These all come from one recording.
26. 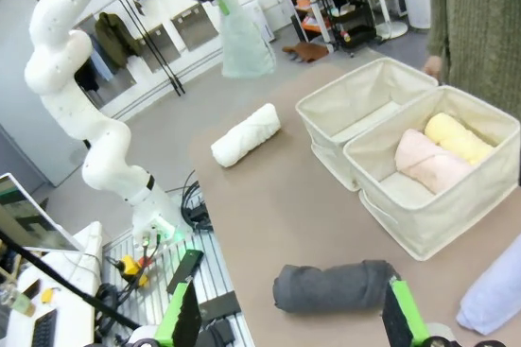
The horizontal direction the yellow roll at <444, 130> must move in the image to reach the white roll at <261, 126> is left.
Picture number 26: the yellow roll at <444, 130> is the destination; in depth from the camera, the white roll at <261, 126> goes closer
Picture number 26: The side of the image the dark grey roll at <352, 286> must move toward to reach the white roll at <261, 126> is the left.
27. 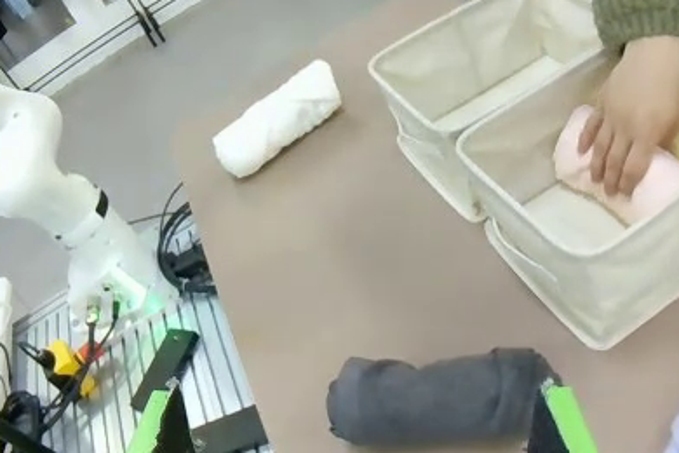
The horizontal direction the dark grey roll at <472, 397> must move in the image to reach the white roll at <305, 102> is left.
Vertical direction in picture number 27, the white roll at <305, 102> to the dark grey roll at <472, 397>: down.
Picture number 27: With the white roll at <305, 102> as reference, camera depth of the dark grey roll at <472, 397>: closer.
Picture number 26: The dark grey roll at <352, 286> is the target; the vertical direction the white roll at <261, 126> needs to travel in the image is down.
